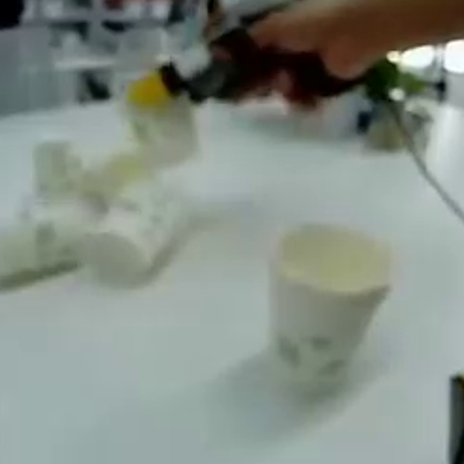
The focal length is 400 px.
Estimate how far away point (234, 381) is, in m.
0.247
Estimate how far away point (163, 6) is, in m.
5.213
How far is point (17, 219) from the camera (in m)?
0.317
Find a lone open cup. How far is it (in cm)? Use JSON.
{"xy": [327, 300], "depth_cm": 19.1}
